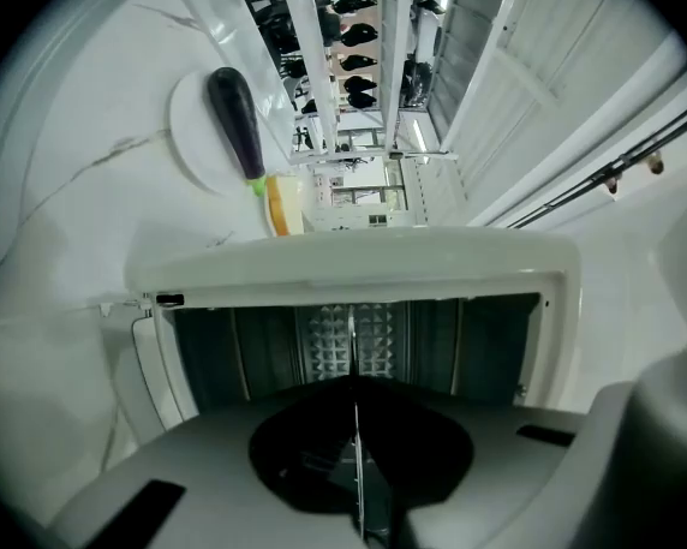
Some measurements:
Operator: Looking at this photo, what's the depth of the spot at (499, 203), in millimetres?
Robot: 1627
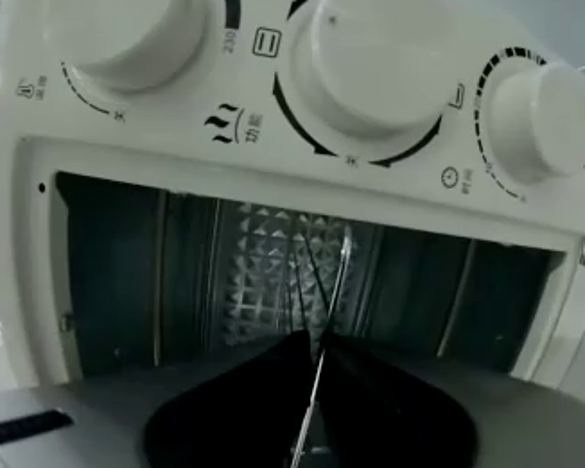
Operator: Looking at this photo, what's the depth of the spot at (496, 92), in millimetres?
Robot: 65
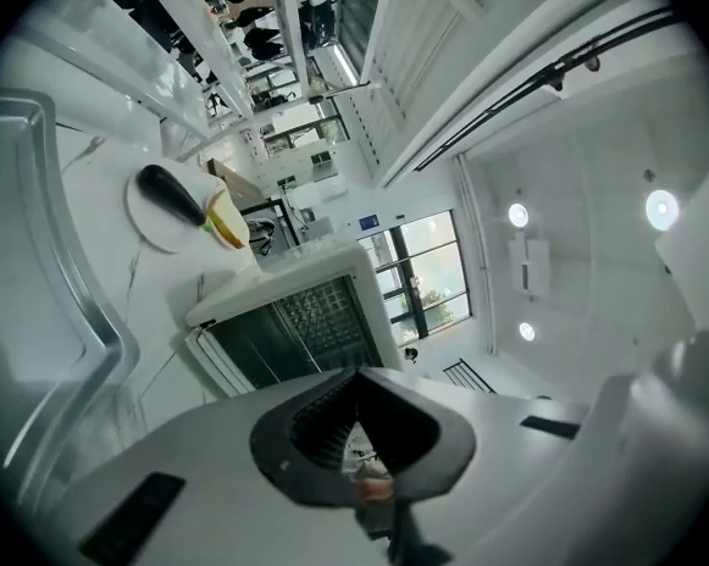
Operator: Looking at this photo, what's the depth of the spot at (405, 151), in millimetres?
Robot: 2399
